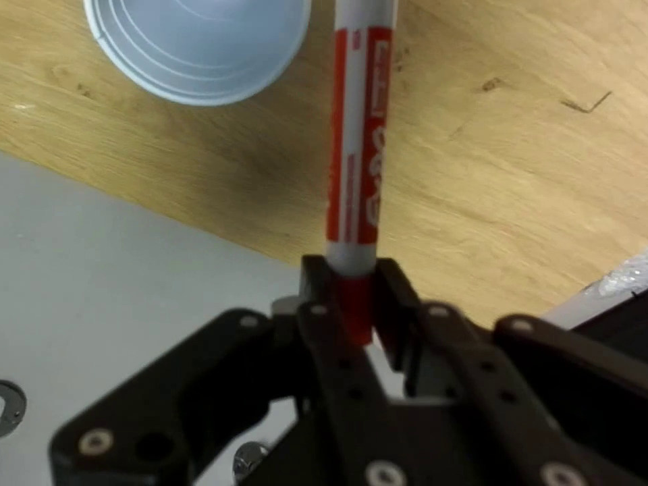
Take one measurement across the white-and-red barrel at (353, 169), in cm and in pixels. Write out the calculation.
Actual size ≈ 1.5 cm
Endpoints: (329, 168), (381, 172)
Apparent size = √((381 − 329)² + (172 − 168)²) = 52 px
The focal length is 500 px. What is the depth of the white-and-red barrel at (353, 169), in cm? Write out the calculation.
Distance = focal length × actual size ÷ apparent size = 500 × 1.5 ÷ 52 = 14.4 cm
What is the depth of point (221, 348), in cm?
10.9
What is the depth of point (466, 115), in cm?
37.4
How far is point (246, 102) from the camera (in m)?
0.381
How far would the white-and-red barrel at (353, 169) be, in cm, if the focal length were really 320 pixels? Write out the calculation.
Distance = focal length × actual size ÷ apparent size = 320 × 1.5 ÷ 52 = 9.2 cm
